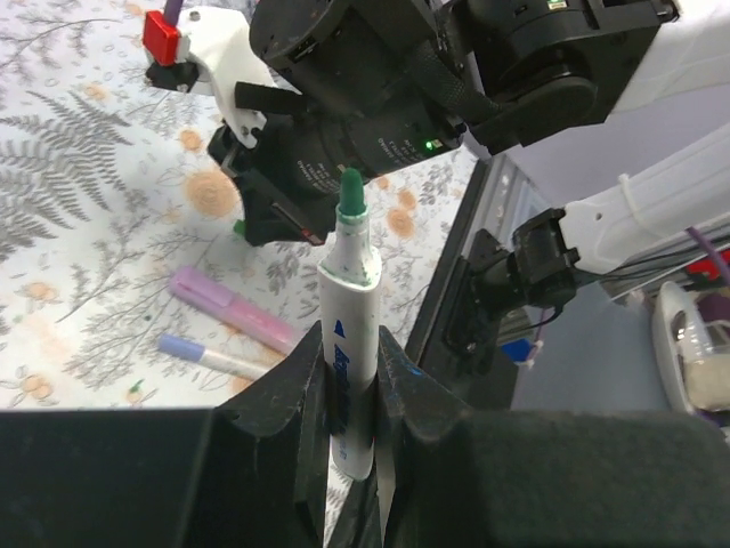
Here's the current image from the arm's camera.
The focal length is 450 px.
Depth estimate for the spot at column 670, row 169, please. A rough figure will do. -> Around 35 centimeters.
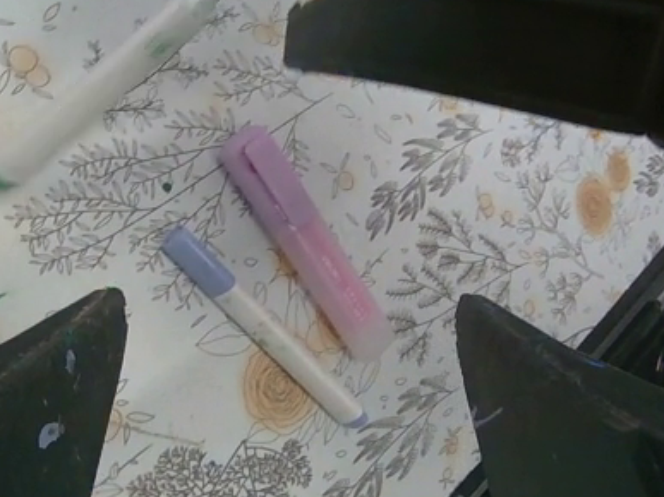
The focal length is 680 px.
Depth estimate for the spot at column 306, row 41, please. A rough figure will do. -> Around 15 centimeters.
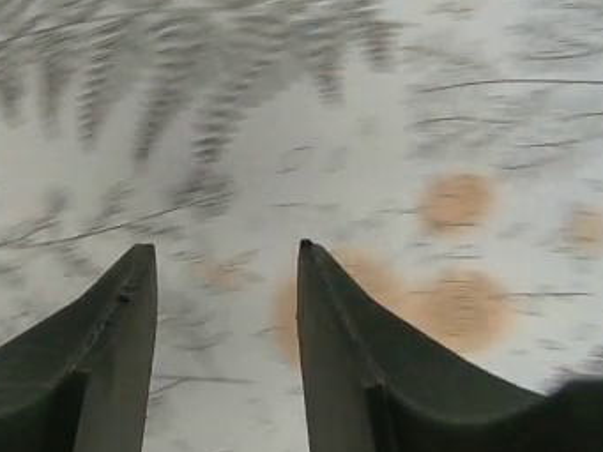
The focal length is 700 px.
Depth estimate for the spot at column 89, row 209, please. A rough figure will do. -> Around 23 centimeters.
